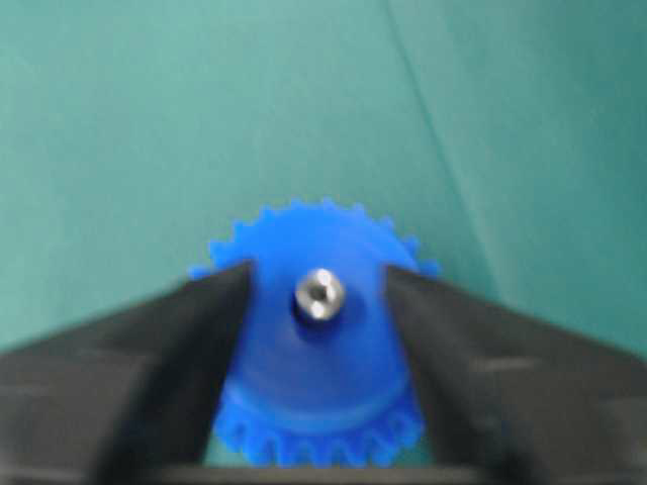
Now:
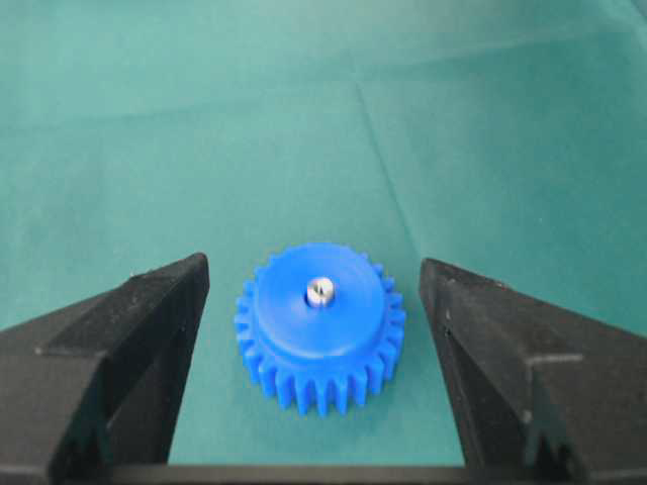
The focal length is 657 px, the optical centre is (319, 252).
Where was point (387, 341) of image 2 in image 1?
hidden
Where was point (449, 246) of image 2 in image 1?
[513, 198]
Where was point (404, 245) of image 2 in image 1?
[445, 197]
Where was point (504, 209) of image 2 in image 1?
[595, 141]
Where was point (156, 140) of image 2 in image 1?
[66, 30]
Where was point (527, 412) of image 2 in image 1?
on the gripper
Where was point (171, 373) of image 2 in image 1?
on the gripper
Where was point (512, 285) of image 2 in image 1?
[611, 263]
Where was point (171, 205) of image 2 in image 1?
[87, 132]
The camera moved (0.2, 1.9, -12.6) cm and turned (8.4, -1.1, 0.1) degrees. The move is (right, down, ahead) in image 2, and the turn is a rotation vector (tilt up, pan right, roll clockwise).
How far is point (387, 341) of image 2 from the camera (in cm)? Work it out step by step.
Same point in image 1: hidden, so can't triangulate
Depth ≈ 29.5 cm
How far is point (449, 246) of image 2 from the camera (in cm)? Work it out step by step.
Same point in image 1: (513, 198)
Lens distortion: small
Corrected for the turn = (513, 198) rotated by (-8.4, 1.1, -0.1) degrees = (527, 294)
Parallax in x = 527 − 449 = 78 px
Pixels from centre = 527 − 319 = 208 px
Depth = (focal length × move right − pixels from centre × move ahead) / parallax = (657 × 0.2 − 208 × (-12.6)) / 78 = (131.4 − (-2620.8)) / 78 = 2752.2 / 78 = 35.3 cm
